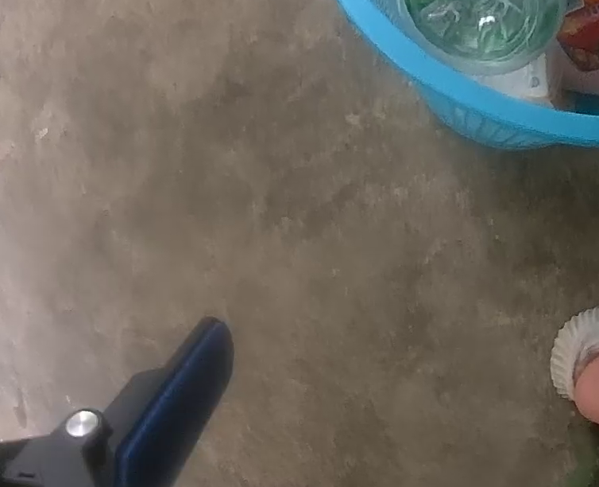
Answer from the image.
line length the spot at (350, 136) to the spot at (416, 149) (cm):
6
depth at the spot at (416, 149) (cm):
38
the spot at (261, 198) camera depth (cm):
41
